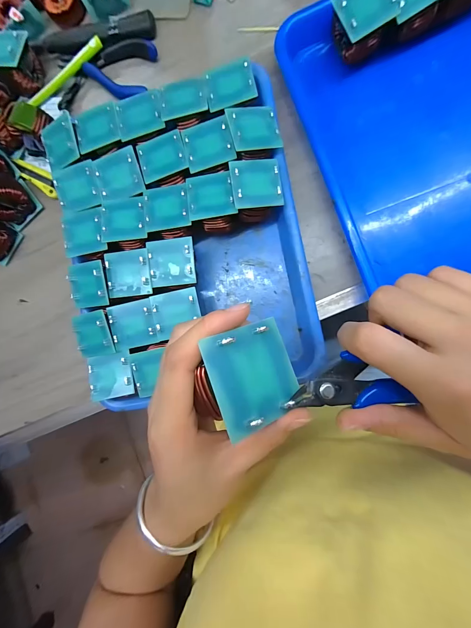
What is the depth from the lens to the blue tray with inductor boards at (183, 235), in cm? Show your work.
Opposite edges: (236, 62), (300, 379)
Real span across the view ≈ 33.9 cm
Span in pixels = √((300 - 236)² + (379 - 62)²) = 323 px
Focal length ≈ 270 px
Distance from the camera = focal length × real span / span in pixels = 270 × 33.9 / 323 = 28.3 cm
